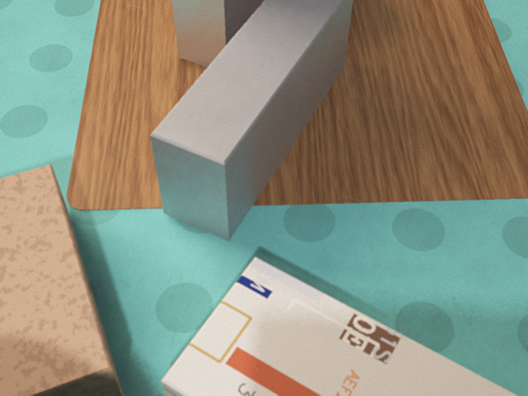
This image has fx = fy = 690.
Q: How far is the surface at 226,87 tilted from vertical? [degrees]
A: 90
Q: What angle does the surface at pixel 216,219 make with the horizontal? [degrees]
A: 90
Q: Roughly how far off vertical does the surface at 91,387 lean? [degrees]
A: 0
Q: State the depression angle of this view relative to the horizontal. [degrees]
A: 52
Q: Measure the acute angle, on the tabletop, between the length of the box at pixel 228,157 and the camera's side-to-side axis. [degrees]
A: 63
